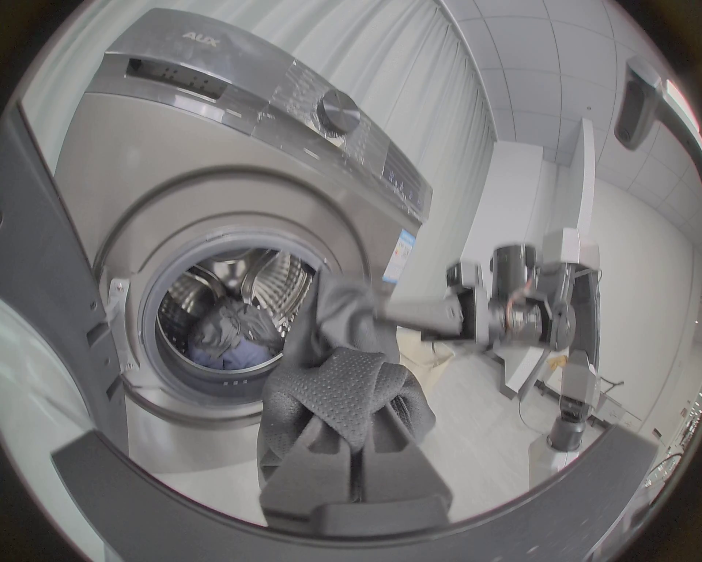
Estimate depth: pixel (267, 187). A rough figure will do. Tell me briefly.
Its depth is about 8 inches.
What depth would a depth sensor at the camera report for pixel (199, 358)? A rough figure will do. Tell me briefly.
Pixel (199, 358) sits about 13 inches away.
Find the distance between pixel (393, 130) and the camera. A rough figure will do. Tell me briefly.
About 34 inches.
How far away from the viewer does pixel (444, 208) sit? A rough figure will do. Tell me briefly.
Estimated at 59 inches.
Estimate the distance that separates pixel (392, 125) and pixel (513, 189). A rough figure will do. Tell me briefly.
Close to 82 inches.
